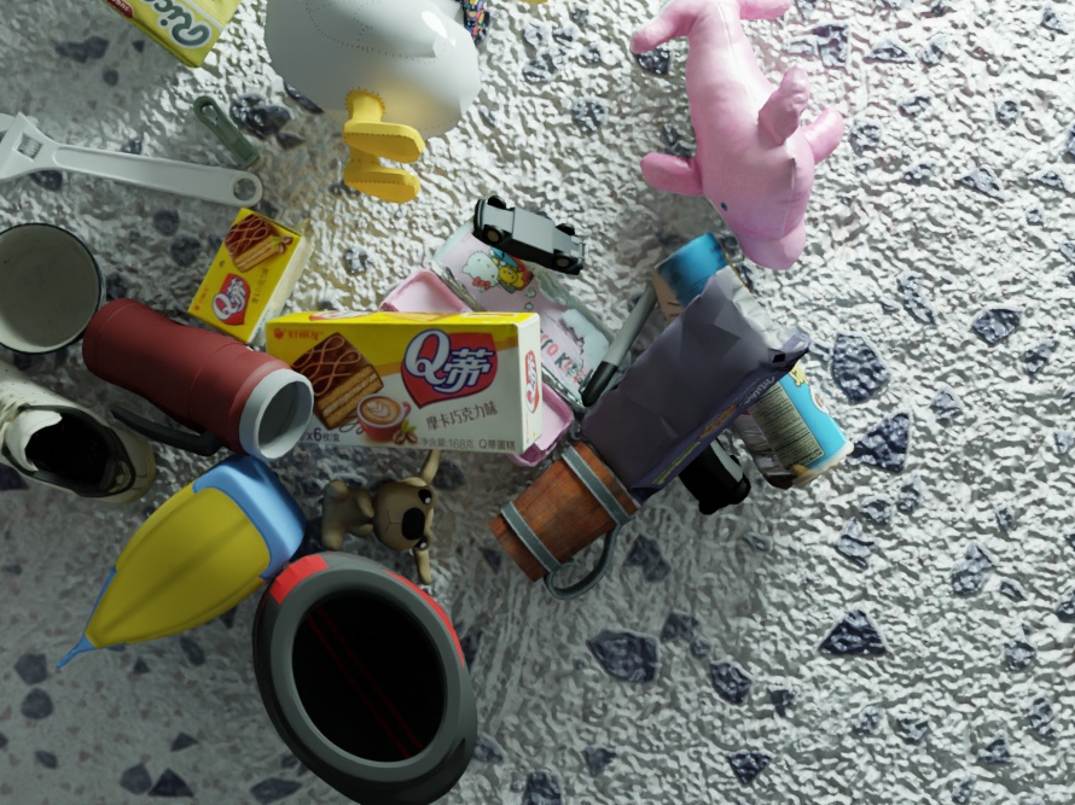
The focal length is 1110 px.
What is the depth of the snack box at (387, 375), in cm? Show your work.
Edge pixels: (266, 350), (540, 354)
True size parallel to the image plane: about 23.3 cm
Size in pixels = sqrt((540 - 266)^2 + (354 - 350)^2) = 274 px
Depth = focal length * true size / size in pixels = 1110 * 23.3 / 274 = 94.4 cm
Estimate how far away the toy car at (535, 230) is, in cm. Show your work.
Edge pixels: (474, 213), (584, 258)
True size parallel to the image plane: about 10.6 cm
Size in pixels = sqrt((584 - 474)^2 + (258 - 213)^2) = 119 px
Depth = focal length * true size / size in pixels = 1110 * 10.6 / 119 = 98.9 cm
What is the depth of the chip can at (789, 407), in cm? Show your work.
Edge pixels: (675, 250), (817, 477)
True size parallel to the image plane: about 23.7 cm
Size in pixels = sqrt((817 - 675)^2 + (477 - 250)^2) = 268 px
Depth = focal length * true size / size in pixels = 1110 * 23.7 / 268 = 98.2 cm
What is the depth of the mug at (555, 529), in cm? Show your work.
Edge pixels: (523, 571), (618, 479)
True size parallel to the image plane: about 11.8 cm
Size in pixels = sqrt((618 - 523)^2 + (571 - 479)^2) = 132 px
Depth = focal length * true size / size in pixels = 1110 * 11.8 / 132 = 99.2 cm
